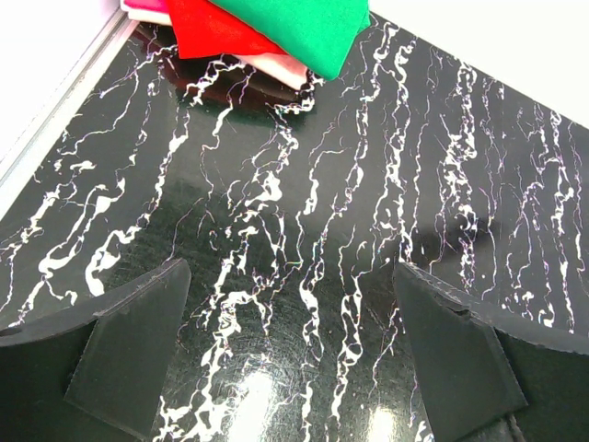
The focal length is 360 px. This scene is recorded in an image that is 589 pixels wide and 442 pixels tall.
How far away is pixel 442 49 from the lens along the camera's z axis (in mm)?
657

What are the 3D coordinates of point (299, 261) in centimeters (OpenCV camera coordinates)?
(0.4, 4.4, 42.2)

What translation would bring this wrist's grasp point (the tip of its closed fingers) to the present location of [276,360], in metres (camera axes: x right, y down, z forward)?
(-0.018, 0.124, 0.227)

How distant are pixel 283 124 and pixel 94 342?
0.436m

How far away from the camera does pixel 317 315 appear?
0.407 meters

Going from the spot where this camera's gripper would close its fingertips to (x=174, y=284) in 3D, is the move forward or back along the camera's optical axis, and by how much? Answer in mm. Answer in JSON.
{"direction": "back", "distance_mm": 20}

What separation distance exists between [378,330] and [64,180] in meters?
0.383

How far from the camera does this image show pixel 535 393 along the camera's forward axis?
0.064m

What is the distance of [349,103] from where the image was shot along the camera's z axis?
535mm

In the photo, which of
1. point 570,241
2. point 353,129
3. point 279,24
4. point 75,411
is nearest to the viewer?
point 75,411

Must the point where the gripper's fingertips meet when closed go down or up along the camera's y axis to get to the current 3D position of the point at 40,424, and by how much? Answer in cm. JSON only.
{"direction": "down", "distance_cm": 1.8}

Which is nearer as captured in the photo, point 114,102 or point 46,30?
point 46,30

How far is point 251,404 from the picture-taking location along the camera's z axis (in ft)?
1.163

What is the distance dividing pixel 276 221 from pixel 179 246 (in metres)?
0.115

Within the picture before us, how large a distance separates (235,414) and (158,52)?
44.0 cm

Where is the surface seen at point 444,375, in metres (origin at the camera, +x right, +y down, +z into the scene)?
(0.043, 0.043, 0.103)

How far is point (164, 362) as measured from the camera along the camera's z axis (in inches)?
4.78

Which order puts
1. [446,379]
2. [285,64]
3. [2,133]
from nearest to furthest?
1. [446,379]
2. [2,133]
3. [285,64]

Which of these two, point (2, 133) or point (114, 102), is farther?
point (114, 102)

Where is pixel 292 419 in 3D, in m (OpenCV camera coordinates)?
(-0.004, 0.198, 0.362)

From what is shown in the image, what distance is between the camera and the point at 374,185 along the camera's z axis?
49.7 centimetres

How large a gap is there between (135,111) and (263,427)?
37.5 centimetres

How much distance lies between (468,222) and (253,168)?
0.327m

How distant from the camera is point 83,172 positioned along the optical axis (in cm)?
37.8

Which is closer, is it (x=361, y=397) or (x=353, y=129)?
(x=361, y=397)

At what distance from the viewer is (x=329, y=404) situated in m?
0.378

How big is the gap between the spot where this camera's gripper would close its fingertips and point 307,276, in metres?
0.274
